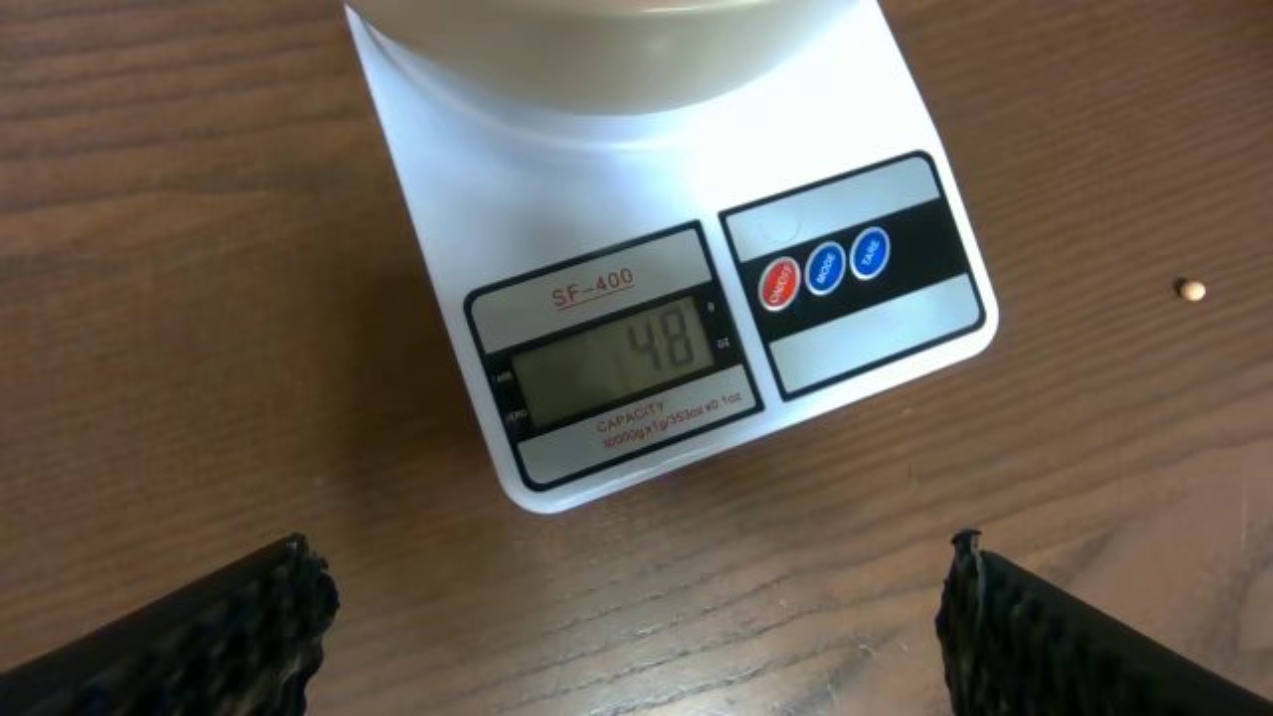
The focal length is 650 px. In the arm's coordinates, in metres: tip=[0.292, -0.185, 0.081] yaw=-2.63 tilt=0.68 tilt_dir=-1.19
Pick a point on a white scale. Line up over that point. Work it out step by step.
White scale: pixel (705, 259)
Where the gripper would land: (604, 545)
Gap right in the picture ≈ 0.024 m
Gap up in the picture ≈ 0.076 m
Picture right, in the arm's axes = (cos(yaw), sin(yaw)) = (cos(-2.63), sin(-2.63)) = (-0.872, -0.490)
Picture up, in the arm's axes = (-sin(yaw), cos(yaw)) = (0.490, -0.872)
Move = gap right × picture right + gap up × picture up = 0.024 × (-0.872, -0.490) + 0.076 × (0.490, -0.872) = (0.016, -0.078) m
Goal = tip + move = (0.292, -0.185) + (0.016, -0.078) = (0.308, -0.263) m
Length of the move = √(0.016² + (-0.078)²) = 0.080 m
Lined up to begin with (within 0.02 m)? 0.080 ≥ 0.02, so no
